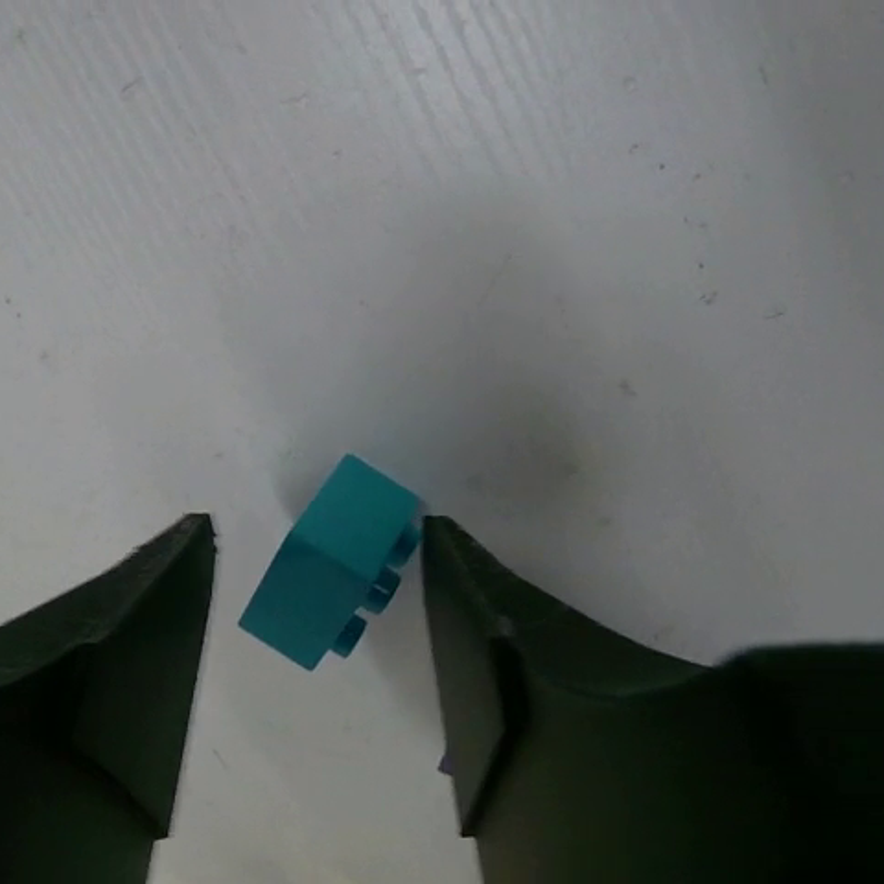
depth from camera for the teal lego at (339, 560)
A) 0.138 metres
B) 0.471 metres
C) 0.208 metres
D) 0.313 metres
A
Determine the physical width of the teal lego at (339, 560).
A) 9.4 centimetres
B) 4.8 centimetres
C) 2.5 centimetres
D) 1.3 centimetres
C
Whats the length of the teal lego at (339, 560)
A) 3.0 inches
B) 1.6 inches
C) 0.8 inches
B
